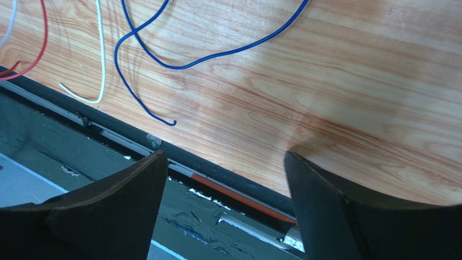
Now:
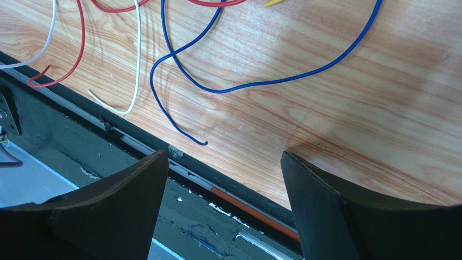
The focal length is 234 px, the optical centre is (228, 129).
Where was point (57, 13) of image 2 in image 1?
[19, 4]
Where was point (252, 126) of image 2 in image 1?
[220, 103]
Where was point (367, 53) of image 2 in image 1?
[318, 13]
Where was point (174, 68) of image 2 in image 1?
[140, 50]
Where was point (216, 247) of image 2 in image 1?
[202, 234]
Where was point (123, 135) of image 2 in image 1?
[102, 130]
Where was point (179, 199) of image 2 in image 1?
hidden
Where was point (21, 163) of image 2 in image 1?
[2, 168]
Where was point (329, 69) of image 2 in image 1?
[284, 34]
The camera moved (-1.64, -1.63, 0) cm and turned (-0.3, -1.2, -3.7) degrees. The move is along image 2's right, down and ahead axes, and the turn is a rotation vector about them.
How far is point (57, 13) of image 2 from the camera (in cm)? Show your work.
In image 1: (19, 4)
Lens distortion: small
With the camera's turn undone = (19, 4) rotated by (0.3, 1.2, 3.7) degrees = (35, -8)
Disparity in x = 35 - 57 = -22 px
Pixels from centre = 35 - 228 = -193 px
Depth = (focal length * move right - pixels from centre * move ahead) / disparity = (234 * (-1.64) - (-193) * 0) / (-22) = (-383.76 - 0) / (-22) = -383.76 / (-22) = 17.4 cm
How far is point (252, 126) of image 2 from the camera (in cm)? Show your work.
In image 1: (220, 103)
Lens distortion: small
With the camera's turn undone = (220, 103) rotated by (0.3, 1.2, 3.7) degrees = (227, 101)
Disparity in x = 227 - 252 = -25 px
Pixels from centre = 227 - 228 = -1 px
Depth = (focal length * move right - pixels from centre * move ahead) / disparity = (234 * (-1.64) - (-1) * 0) / (-25) = (-383.76 - 0) / (-25) = -383.76 / (-25) = 15.4 cm
